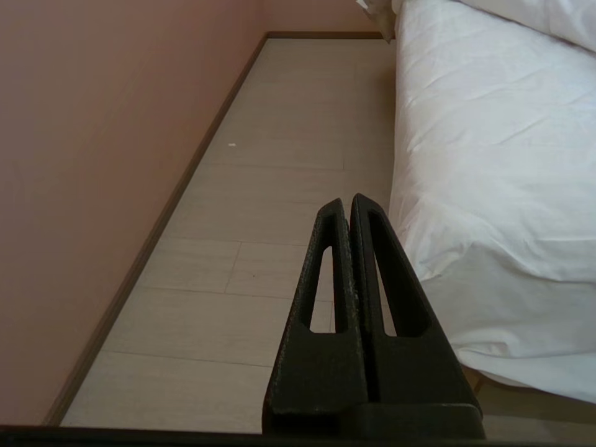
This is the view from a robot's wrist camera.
Operator: Looking at this photo, what's the depth of the floor at (x=287, y=136)? Use a full sentence.
Robot: The distance between the lens and the floor at (x=287, y=136) is 1.73 m.
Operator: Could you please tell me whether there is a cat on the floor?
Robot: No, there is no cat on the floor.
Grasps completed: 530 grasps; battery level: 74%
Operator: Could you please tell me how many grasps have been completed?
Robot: 530 grasps
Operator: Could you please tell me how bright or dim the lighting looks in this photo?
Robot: Fairly dim
Operator: Determine whether the point at (x=198, y=96) is positioned at a distance of less than 3 m from the camera. True or false?
Robot: true
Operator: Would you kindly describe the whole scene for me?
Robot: A black two-fingered gripper points forward over a pale plank floor in a narrow space. A bed with white bedding is on the right, and a pinkish wall with a brown baseboard runs along the left.
